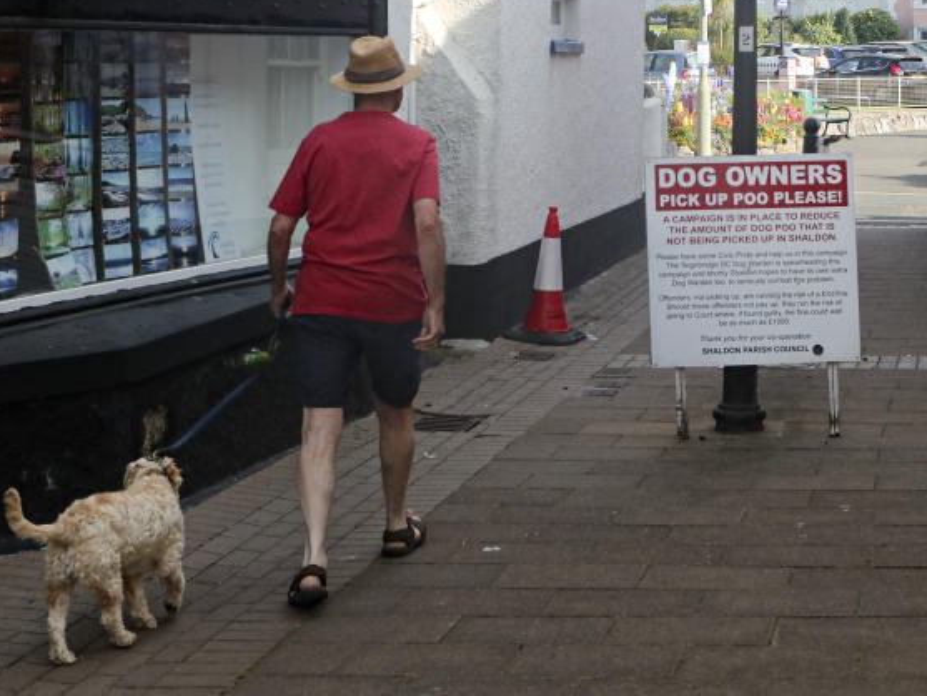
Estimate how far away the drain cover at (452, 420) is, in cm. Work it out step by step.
Opposite edges: (415, 412), (488, 417)
True size ≈ 37.4 cm
Size in pixels = √((488 − 415)² + (417 − 412)²) = 73 px
Focal length ≈ 1780 px
Depth = focal length × true size ÷ size in pixels = 1780 × 37.4 ÷ 73 = 911.9 cm
